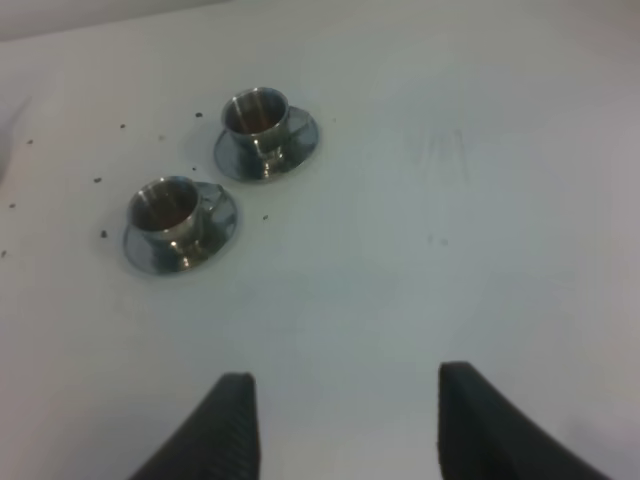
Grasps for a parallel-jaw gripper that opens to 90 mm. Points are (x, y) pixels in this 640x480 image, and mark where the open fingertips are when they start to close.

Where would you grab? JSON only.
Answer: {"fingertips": [[210, 133], [306, 108]]}

